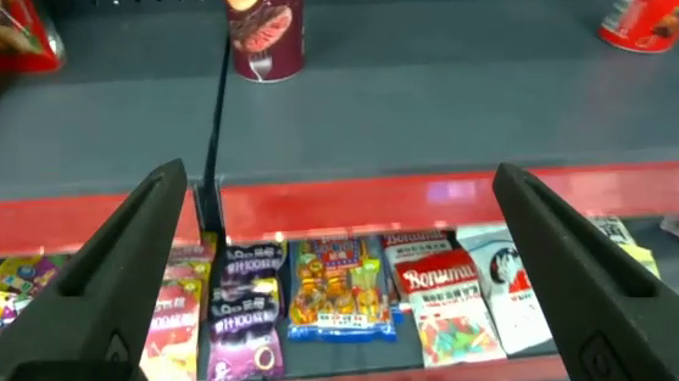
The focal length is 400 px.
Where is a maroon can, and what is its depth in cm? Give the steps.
Location: (267, 21)
Edges: (228, 25), (302, 24)
Span in the image = √((302 − 228)² + (25 − 24)²) = 74 px
Physical span ≈ 6.2 cm
Depth = focal length × physical span / span in the image = 400 × 6.2 / 74 = 33.5 cm
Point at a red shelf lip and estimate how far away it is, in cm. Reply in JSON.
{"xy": [411, 199], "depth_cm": 27.7}
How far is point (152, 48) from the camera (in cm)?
40.6
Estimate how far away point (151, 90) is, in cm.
35.0
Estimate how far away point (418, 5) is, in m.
0.474
